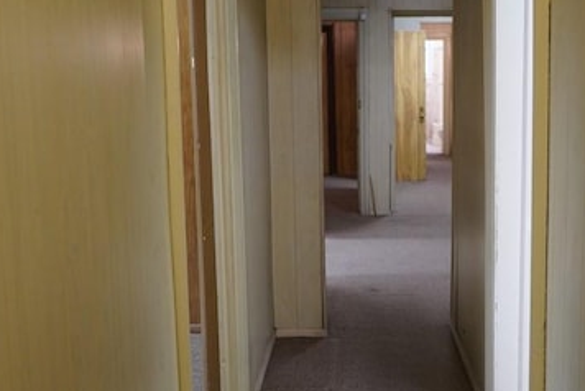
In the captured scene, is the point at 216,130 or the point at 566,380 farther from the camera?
the point at 216,130

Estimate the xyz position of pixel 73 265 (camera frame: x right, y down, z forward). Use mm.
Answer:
(-339, 108, 1274)

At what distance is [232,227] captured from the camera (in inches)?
115

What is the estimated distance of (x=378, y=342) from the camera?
13.4ft

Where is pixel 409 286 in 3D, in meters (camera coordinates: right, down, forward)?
(0.76, 0.59, 5.10)

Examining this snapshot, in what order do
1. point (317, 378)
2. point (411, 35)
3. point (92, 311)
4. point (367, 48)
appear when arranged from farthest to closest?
point (411, 35) → point (367, 48) → point (317, 378) → point (92, 311)

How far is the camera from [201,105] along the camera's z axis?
278 centimetres

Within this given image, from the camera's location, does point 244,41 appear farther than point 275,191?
No

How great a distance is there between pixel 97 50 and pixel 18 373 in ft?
1.82

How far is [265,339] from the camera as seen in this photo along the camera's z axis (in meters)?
3.81

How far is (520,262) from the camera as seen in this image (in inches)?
112

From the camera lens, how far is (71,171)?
127cm

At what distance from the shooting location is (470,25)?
10.9ft

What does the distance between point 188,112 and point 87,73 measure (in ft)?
8.59

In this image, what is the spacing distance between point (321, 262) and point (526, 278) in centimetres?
150

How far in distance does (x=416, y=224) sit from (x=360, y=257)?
4.43 feet

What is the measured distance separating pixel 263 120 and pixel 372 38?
3949 mm

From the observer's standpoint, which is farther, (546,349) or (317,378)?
(317,378)

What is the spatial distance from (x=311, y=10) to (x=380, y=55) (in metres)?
3.67

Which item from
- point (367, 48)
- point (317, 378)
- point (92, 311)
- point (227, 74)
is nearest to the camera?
point (92, 311)

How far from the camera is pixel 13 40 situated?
1055 mm

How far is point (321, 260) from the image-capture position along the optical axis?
164 inches

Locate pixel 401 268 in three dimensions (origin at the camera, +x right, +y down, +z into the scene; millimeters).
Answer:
(776, 519, 5573)
